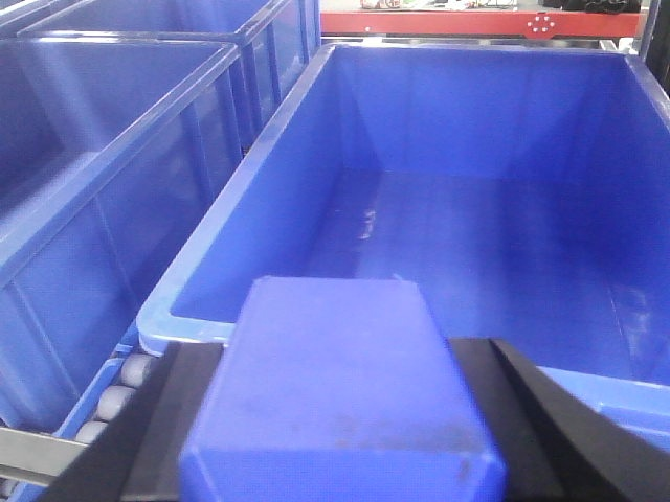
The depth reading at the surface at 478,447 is 6.4 centimeters.
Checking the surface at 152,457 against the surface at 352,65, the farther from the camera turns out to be the surface at 352,65.
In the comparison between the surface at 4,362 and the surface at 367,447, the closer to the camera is the surface at 367,447.
